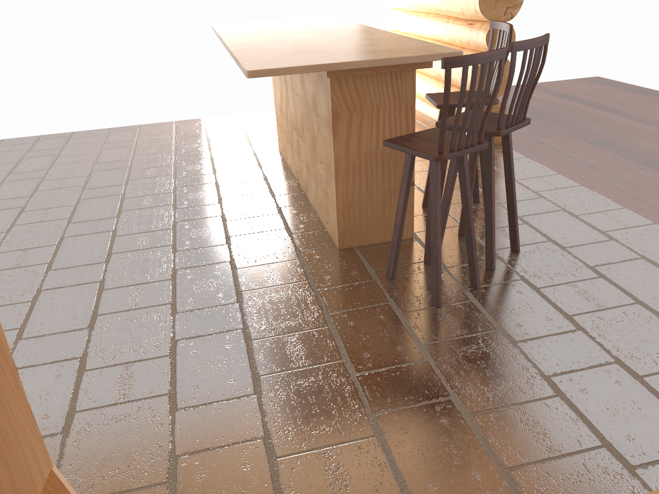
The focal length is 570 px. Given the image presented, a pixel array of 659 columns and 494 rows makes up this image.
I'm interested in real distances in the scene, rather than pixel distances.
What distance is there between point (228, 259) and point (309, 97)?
4.17 feet

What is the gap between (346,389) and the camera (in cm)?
256

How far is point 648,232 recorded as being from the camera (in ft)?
12.5

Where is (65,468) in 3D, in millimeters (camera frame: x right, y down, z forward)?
(-1030, 866, 2230)

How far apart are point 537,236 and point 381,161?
1190 millimetres

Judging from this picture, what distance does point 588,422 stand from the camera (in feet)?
7.56

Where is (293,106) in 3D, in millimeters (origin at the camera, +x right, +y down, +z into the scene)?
(-303, -1170, 4751)

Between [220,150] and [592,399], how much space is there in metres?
4.69

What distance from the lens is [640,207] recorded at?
4197 mm

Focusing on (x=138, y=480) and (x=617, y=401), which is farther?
(x=617, y=401)

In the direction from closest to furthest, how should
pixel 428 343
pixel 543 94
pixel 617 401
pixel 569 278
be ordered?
pixel 617 401 → pixel 428 343 → pixel 569 278 → pixel 543 94

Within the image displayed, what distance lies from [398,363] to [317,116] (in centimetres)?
187

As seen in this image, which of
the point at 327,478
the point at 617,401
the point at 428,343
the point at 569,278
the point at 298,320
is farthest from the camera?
the point at 569,278

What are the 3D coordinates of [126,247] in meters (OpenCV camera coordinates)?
(-1.43, 0.01, 4.03)

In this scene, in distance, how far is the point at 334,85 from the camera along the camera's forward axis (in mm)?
3370

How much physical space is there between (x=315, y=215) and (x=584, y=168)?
248 centimetres

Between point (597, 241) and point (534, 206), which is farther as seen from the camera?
point (534, 206)

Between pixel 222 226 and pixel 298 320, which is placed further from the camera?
pixel 222 226

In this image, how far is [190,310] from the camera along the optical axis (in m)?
3.24

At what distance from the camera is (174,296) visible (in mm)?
3383

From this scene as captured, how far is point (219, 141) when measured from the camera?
6.45 meters

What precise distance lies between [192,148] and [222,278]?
3.11 metres

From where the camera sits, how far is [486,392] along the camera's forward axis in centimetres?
249
